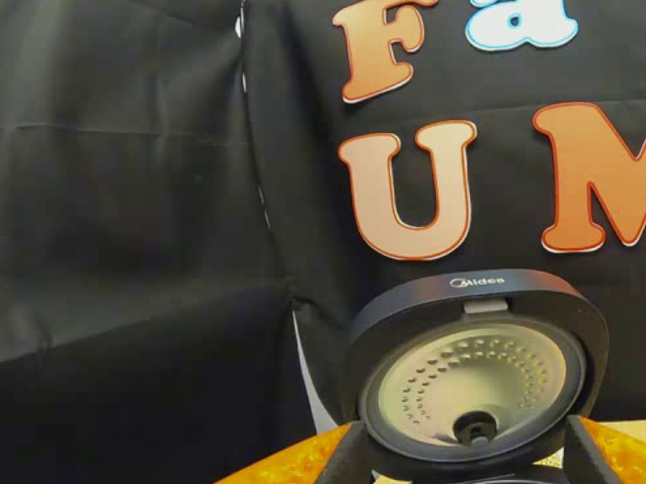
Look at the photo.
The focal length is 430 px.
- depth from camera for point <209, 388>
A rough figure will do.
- 83 cm
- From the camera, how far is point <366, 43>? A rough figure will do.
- 89 cm
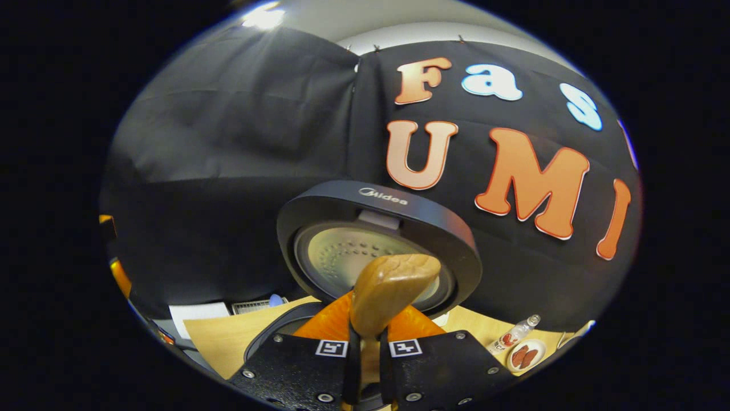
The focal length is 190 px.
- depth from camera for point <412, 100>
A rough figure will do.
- 54 cm
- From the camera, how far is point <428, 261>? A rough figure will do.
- 8 cm
